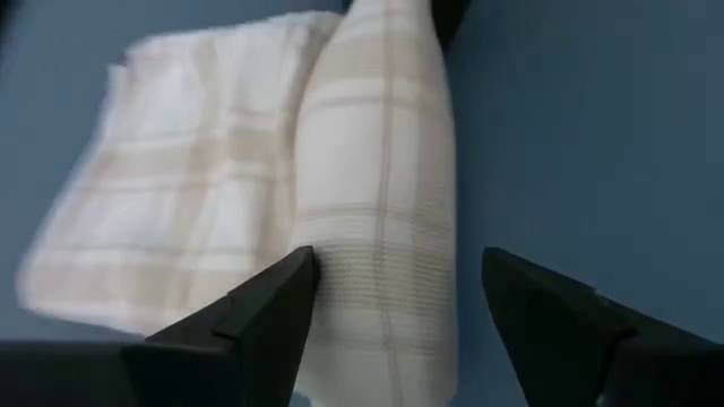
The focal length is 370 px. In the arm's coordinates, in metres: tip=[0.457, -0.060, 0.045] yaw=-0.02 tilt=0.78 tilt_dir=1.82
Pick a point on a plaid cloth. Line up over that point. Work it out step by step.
Plaid cloth: at (376, 140)
Going straight down, the gripper lands at: (398, 271)
Error right in the picture ≈ -0.004 m
Error up in the picture ≈ 0.041 m
Picture right, in the arm's axes = (cos(yaw), sin(yaw)) = (cos(-0.02), sin(-0.02)) = (1.000, -0.020)
Picture up, in the arm's axes = (-sin(yaw), cos(yaw)) = (0.020, 1.000)
Move = error right × picture right + error up × picture up = -0.004 × (1.000, -0.020) + 0.041 × (0.020, 1.000) = (-0.003, 0.041) m
New position = tip + move = (0.457, -0.060) + (-0.003, 0.041) = (0.454, -0.019) m
Length of the move = √((-0.003)² + 0.041²) = 0.041 m
Lined up already (within 0.02 m)? 0.041 ≥ 0.02, so no
